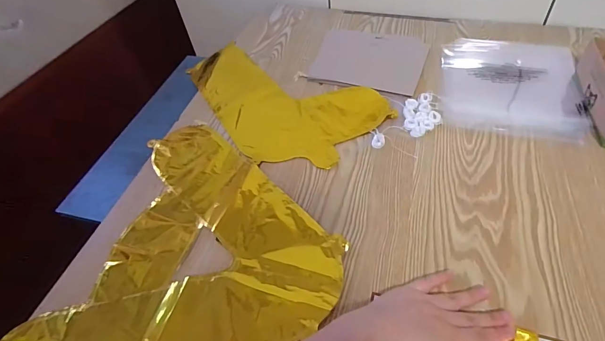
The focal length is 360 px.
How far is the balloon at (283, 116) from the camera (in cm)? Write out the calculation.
Edge pixels: (190, 70), (373, 129)
Real size ≈ 34.0 cm
Size in the image = √((373 - 190)² + (129 - 70)²) = 192 px
Depth = focal length × real size / size in the image = 360 × 34.0 / 192 = 63.8 cm
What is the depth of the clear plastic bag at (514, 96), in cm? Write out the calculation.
Edge pixels: (441, 106), (589, 122)
Real size ≈ 25.5 cm
Size in the image = √((589 - 441)² + (122 - 106)²) = 149 px
Depth = focal length × real size / size in the image = 360 × 25.5 / 149 = 61.6 cm
